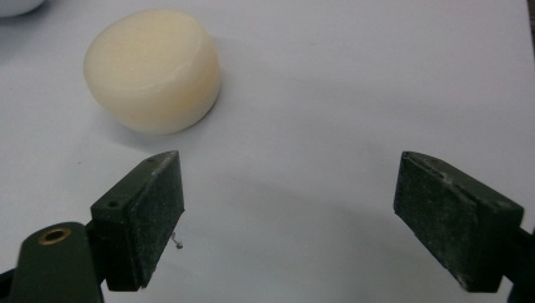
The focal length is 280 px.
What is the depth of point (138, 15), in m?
0.14
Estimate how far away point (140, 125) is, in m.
0.14
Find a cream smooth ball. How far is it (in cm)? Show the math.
Position in the image: (153, 71)
Edges: (98, 101), (213, 43)
Apparent span = sqrt((213 - 98)^2 + (101 - 43)^2) = 129 px
True span: about 6.3 cm
Distance from the camera = focal length * true span / apparent span = 280 * 6.3 / 129 = 13.7 cm
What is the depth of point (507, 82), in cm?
14.1
